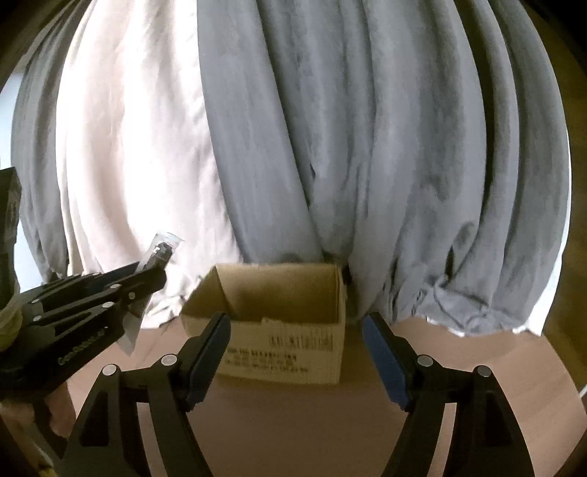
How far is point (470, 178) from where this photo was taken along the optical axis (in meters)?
0.251

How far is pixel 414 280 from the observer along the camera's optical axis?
1.118 ft

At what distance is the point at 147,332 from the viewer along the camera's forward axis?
0.439 meters

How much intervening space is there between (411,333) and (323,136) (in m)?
0.395

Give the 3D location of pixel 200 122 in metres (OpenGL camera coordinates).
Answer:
(-0.169, 0.227, -0.321)

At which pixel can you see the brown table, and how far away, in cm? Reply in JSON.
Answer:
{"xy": [312, 432], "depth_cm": 24.3}

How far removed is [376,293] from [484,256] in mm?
212

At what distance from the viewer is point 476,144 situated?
8.85 inches

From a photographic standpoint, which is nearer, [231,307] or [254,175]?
[254,175]

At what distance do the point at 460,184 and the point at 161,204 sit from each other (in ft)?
1.570

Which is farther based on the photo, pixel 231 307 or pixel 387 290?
pixel 231 307

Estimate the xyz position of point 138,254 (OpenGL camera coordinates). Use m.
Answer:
(-0.365, -0.003, -0.428)

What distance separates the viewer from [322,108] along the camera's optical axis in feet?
0.835

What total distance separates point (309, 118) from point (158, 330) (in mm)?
538

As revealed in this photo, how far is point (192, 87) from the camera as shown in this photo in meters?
0.289

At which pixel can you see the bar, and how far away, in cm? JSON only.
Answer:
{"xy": [160, 252], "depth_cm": 15.6}

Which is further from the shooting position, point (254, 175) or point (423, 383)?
point (254, 175)

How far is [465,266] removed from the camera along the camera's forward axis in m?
0.338

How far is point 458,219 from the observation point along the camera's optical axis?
0.947ft
